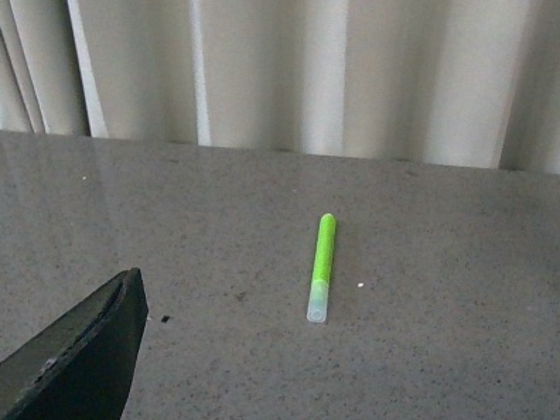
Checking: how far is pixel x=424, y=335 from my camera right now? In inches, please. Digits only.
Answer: 18
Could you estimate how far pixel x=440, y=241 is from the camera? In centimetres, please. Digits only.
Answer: 55
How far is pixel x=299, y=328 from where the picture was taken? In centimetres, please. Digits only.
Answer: 45
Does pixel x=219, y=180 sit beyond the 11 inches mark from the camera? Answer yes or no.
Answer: yes
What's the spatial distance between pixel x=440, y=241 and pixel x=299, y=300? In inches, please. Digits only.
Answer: 6
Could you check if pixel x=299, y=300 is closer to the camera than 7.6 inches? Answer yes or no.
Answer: no
